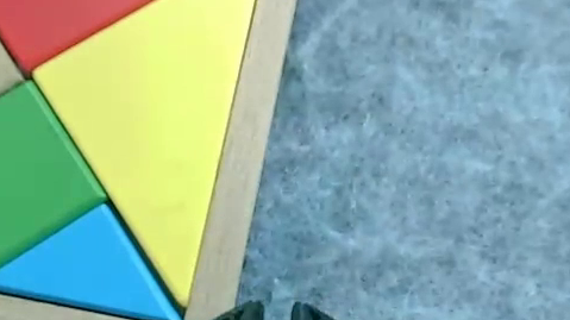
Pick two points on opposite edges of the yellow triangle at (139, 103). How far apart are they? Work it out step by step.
Actual span ≈ 4.6 cm
Edge pixels: (36, 81), (226, 123)
Span in the image = √((226 - 36)² + (123 - 81)²) = 195 px
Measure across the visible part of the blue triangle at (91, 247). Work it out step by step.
Actual span ≈ 2.4 cm
Edge pixels: (80, 307), (99, 206)
Span in the image = √((99 - 80)² + (307 - 206)²) = 103 px
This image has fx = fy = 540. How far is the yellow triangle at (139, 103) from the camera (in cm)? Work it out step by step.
Distance from the camera = focal length · actual span / span in the image = 540 · 4.6 / 195 = 12.7 cm
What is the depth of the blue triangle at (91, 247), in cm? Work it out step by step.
Distance from the camera = focal length · actual span / span in the image = 540 · 2.4 / 103 = 12.6 cm
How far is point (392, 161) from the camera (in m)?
0.138
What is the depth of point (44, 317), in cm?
12.2
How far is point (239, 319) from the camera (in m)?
0.115
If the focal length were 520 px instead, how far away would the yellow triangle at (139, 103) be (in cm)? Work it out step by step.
Distance from the camera = focal length · actual span / span in the image = 520 · 4.6 / 195 = 12.3 cm
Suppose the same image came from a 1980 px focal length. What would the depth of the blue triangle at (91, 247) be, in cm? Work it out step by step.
Distance from the camera = focal length · actual span / span in the image = 1980 · 2.4 / 103 = 46.1 cm
